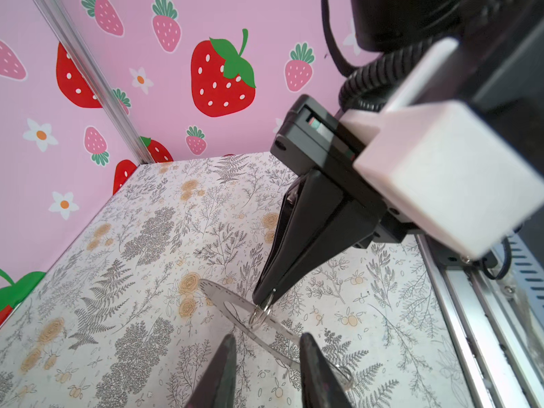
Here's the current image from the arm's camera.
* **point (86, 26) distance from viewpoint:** 56 cm.
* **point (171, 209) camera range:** 54 cm.
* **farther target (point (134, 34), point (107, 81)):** Point (107, 81).
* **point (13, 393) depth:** 31 cm.
